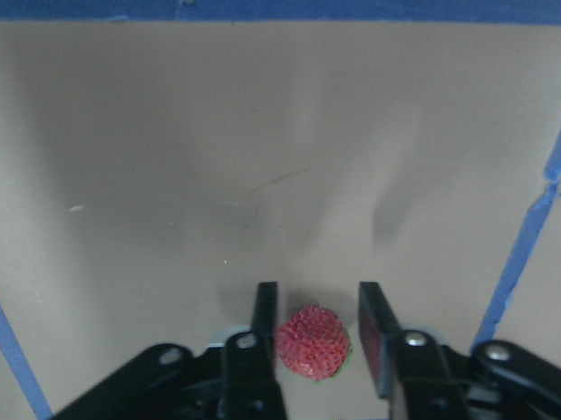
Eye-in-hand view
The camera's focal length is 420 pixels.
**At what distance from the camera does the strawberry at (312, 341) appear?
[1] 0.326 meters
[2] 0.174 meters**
2

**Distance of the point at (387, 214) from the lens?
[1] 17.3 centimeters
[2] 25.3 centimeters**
1

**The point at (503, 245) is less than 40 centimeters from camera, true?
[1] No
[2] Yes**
2

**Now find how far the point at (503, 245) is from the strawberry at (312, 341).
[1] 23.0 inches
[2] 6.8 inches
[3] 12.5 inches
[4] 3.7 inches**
4

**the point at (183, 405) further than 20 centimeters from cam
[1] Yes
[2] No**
2

